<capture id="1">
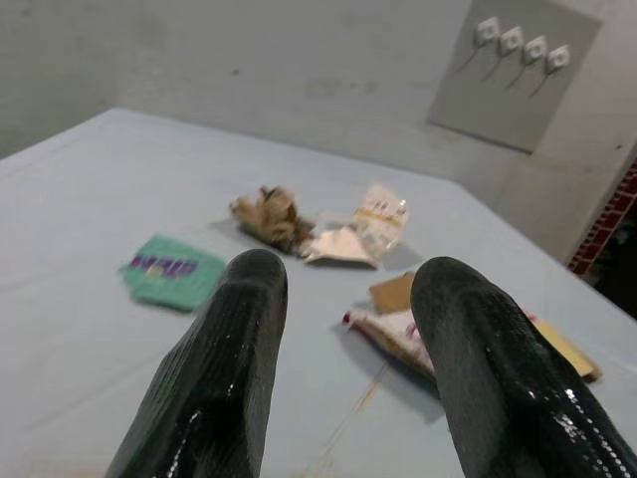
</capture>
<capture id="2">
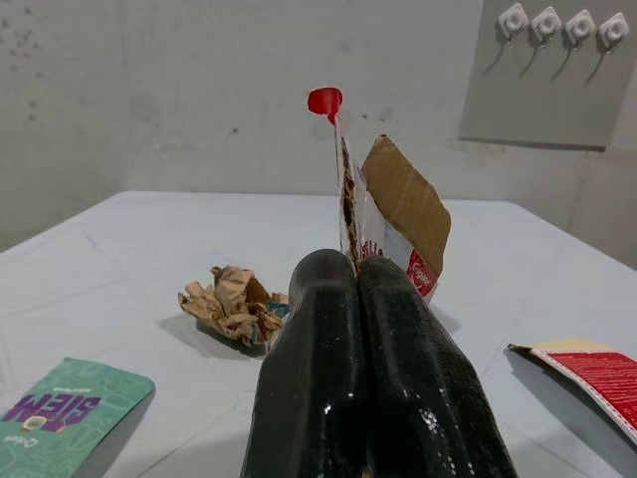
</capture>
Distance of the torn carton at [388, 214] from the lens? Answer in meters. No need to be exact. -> 0.17 m
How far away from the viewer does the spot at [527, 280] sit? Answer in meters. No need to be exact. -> 0.46 m
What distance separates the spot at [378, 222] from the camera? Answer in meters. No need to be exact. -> 0.17 m
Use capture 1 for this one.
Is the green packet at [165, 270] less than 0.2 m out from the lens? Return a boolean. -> False
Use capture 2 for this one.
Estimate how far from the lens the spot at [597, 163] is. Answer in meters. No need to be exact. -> 0.82 m
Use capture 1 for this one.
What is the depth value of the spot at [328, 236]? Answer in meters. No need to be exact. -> 0.46 m
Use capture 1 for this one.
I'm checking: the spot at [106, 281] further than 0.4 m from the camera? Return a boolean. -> False
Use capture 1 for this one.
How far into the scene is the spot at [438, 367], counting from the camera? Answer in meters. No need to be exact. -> 0.09 m
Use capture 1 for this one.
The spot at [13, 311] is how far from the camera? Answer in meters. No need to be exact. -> 0.26 m
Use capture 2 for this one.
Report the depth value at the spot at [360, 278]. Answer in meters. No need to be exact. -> 0.09 m
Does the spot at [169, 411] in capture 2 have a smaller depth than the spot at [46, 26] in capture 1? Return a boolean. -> True
